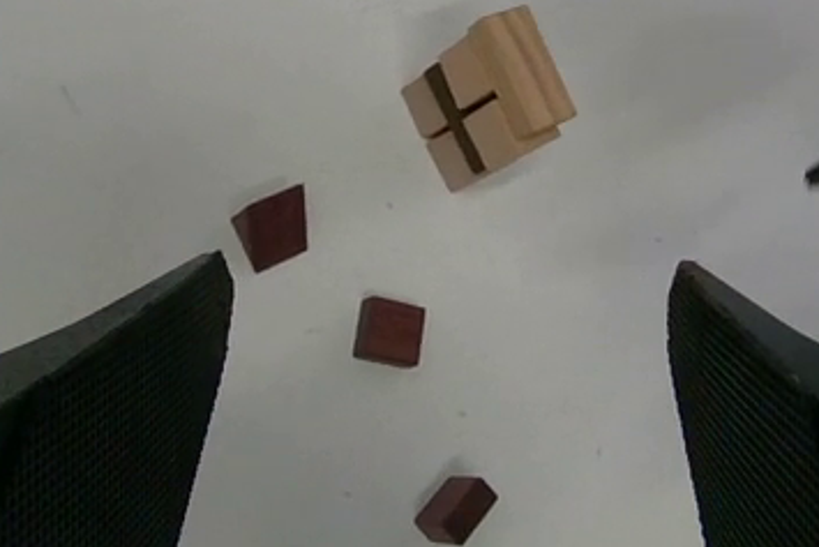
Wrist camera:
- Would someone who claims the dark reddish-brown cube near 275,222 lies left of the image centre be mistaken?
- No
- If a hook dragged the dark reddish-brown cube near 275,222 horizontally until it reached the nearer side edge of the picture, would it move left or right?
- Left
